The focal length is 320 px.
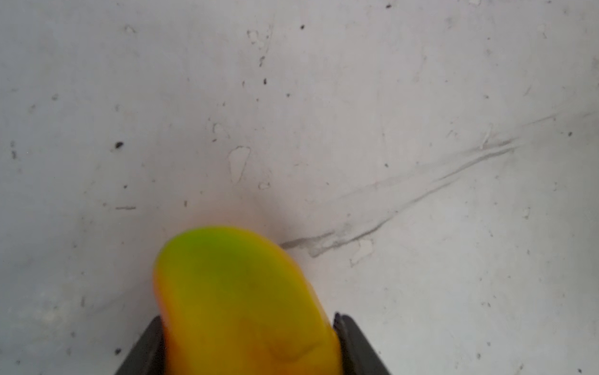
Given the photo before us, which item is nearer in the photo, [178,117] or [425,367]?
[178,117]

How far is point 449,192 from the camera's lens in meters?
0.133

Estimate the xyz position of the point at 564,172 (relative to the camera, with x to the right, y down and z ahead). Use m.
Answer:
(0.110, -0.007, 0.153)

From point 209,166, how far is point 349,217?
52 millimetres

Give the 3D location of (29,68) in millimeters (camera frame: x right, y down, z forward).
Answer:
(-74, -30, 76)

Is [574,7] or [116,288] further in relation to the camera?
[574,7]

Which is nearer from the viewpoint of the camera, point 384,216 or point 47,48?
point 47,48

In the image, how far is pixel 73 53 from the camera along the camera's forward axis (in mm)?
80

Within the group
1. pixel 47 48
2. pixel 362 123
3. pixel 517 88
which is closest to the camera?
pixel 47 48

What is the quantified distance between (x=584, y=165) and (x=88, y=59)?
0.197m

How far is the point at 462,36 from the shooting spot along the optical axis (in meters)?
0.125

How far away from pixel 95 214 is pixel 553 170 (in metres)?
0.177

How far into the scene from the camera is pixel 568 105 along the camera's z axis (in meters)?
0.149

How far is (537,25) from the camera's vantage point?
137mm

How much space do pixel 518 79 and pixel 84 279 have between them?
0.558 ft

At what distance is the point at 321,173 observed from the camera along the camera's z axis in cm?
11.3

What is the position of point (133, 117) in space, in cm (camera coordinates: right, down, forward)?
(-4.9, -2.0, 8.8)

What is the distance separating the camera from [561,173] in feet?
0.500

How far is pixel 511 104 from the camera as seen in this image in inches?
5.42

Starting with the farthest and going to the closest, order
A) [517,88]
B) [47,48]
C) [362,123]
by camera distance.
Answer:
[517,88], [362,123], [47,48]

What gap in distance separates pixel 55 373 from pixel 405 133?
0.135 m

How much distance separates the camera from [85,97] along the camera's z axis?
0.083 m

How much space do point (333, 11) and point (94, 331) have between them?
12.1 cm
